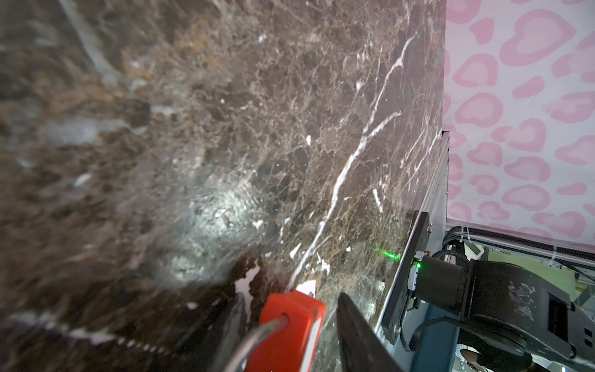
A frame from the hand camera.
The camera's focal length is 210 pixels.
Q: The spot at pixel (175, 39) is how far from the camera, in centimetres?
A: Around 6.5 cm
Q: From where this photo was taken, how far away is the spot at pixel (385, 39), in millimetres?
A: Around 172 mm
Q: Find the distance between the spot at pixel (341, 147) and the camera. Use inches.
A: Around 5.7 in
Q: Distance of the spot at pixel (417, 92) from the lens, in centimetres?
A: Around 25.7 cm
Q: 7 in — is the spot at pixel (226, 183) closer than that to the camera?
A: Yes
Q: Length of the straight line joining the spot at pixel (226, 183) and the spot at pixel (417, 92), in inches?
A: Around 10.8 in
